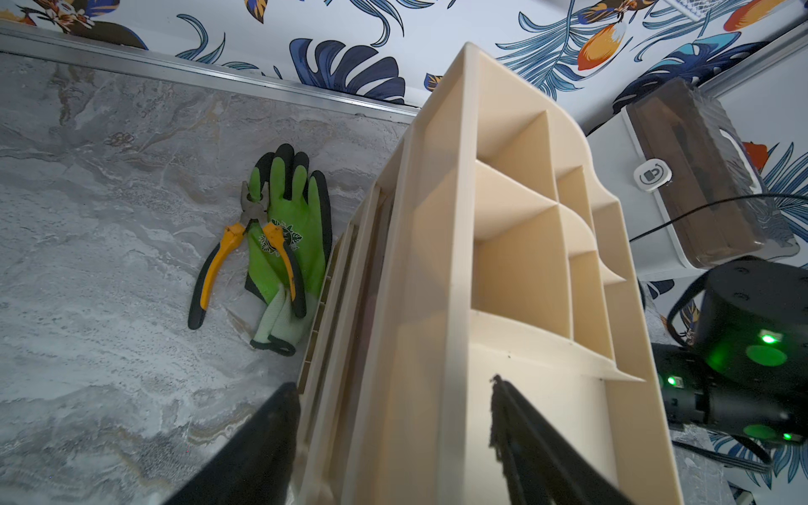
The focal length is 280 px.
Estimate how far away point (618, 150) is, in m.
0.578
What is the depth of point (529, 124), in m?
0.173
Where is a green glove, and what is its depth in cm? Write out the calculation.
Pixel: (299, 211)
Edge pixels: (286, 354), (292, 147)
Size in the image = sqrt((292 - 286)^2 + (354 - 147)^2) = 207 px
Real size: about 23.9 cm
Depth = focal length * real size / size in the image = 280 * 23.9 / 207 = 32.3 cm
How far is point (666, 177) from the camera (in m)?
0.500
